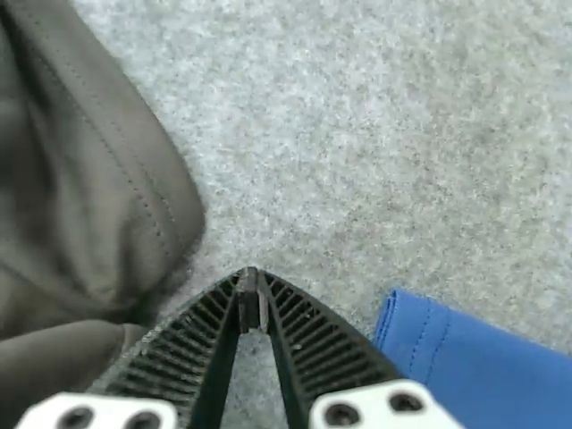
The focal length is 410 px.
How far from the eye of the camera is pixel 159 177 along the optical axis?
12.3cm

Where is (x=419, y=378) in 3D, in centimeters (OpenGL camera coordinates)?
(4.4, -5.1, -12.6)

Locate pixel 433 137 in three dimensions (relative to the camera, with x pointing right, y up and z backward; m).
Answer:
(0.054, 0.025, -0.140)

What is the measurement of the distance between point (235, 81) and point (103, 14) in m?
0.05

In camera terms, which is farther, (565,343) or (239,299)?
(565,343)

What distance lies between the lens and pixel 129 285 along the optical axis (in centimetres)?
11.2

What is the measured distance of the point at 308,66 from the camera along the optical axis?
0.445 feet

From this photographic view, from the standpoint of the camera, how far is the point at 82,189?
0.12 meters

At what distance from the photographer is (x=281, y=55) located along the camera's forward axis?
135 mm

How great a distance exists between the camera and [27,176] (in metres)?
0.11

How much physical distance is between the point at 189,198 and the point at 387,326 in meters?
0.07

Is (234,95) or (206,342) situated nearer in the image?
(206,342)

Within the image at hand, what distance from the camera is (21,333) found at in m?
0.10

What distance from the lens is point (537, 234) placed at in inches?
5.69

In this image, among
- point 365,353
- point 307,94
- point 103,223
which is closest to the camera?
point 365,353

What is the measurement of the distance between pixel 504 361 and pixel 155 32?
5.92 inches

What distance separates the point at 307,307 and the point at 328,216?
0.04 metres

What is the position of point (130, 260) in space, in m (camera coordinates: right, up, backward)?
(-0.041, -0.014, -0.113)

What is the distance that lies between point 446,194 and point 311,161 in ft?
0.16

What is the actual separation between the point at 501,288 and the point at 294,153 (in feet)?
0.28

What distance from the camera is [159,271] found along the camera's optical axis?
4.72 inches

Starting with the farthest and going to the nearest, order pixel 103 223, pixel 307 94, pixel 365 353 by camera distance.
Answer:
pixel 307 94 > pixel 103 223 > pixel 365 353
